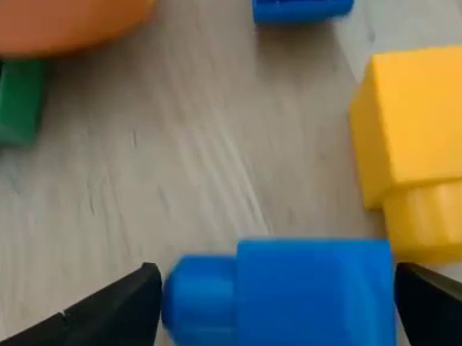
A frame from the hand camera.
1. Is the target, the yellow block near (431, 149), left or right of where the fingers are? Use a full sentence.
To grasp the yellow block near (431, 149), the jaws have to slide right.
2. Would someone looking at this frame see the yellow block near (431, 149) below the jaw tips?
No.
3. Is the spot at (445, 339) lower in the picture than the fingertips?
Yes.
